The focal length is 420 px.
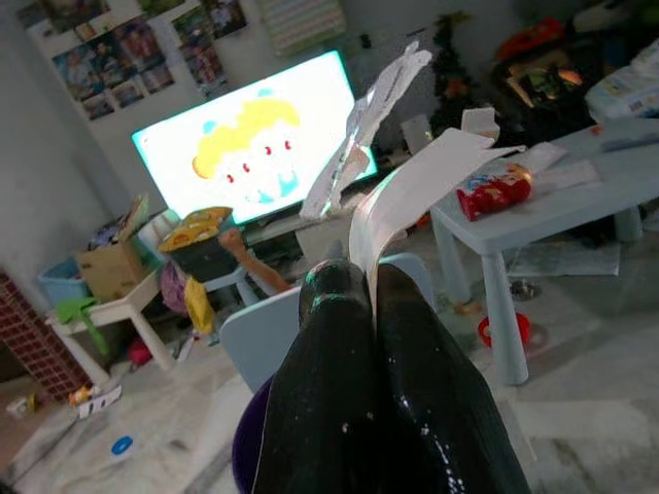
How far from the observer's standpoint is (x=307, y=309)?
78mm

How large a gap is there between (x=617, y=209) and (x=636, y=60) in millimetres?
910

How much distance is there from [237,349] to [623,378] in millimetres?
918

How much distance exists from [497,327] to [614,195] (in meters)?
0.396

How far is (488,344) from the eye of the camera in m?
1.235

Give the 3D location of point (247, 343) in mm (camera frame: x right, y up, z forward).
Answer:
(-136, -157, 675)

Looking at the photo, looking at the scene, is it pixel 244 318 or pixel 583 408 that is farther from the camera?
pixel 583 408

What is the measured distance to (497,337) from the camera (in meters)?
1.050

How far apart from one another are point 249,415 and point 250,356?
190 mm

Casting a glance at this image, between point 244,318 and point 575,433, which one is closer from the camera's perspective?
point 244,318

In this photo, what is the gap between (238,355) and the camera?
67.9 centimetres

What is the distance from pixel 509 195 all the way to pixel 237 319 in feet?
2.301

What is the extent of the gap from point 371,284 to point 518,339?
3.568 ft

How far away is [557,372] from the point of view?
3.528 ft

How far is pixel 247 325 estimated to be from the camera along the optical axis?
26.35 inches

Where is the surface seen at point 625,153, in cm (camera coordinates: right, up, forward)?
(74.9, 23.5, 106.4)

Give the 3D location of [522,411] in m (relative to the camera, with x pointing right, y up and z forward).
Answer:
(0.463, -0.403, 1.014)

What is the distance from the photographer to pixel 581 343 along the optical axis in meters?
1.128

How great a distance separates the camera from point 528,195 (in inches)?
40.19

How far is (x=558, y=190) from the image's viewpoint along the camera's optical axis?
100.2cm

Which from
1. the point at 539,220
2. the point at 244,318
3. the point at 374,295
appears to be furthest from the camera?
the point at 539,220

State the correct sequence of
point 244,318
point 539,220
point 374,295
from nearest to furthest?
1. point 374,295
2. point 244,318
3. point 539,220

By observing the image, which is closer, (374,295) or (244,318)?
(374,295)
